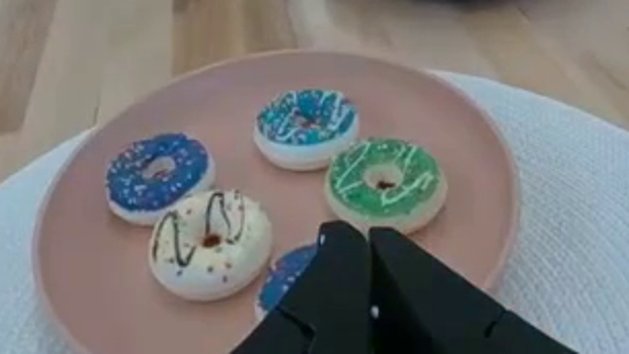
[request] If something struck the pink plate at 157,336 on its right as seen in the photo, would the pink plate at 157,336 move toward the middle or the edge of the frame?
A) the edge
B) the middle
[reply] A) the edge
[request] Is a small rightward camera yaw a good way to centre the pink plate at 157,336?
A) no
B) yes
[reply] A) no
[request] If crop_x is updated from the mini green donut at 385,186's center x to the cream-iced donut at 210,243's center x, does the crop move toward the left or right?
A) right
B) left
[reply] B) left
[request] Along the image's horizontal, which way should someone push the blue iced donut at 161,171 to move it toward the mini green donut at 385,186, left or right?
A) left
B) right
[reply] B) right
